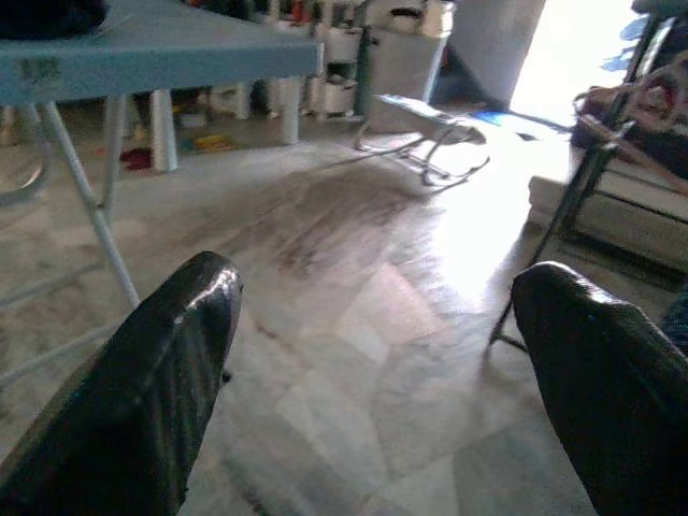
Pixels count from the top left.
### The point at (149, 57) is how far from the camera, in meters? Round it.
Somewhere near 0.42 meters.

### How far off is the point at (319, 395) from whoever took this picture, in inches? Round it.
Approximately 37 inches.

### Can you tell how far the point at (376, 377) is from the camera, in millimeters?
I'd say 992 millimeters.

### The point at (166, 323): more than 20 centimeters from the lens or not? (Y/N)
N.

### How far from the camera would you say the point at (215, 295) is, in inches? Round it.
I'd estimate 3 inches.

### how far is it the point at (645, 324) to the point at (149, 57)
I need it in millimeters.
~469 millimeters

